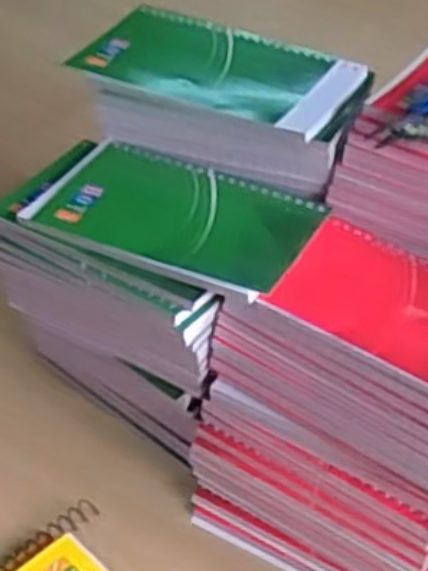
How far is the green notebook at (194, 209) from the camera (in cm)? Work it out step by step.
Edge pixels: (52, 184), (296, 257)
Actual size ~ 12.6 cm
Size in the image = sqrt((296 - 52)**2 + (257 - 184)**2) = 255 px
Focal length ~ 910 px
Depth = focal length * actual size / size in the image = 910 * 12.6 / 255 = 45.0 cm
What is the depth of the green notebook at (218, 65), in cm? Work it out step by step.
Edge pixels: (94, 39), (358, 106)
Actual size ~ 14.9 cm
Size in the image = sqrt((358 - 94)**2 + (106 - 39)**2) = 272 px
Depth = focal length * actual size / size in the image = 910 * 14.9 / 272 = 49.8 cm
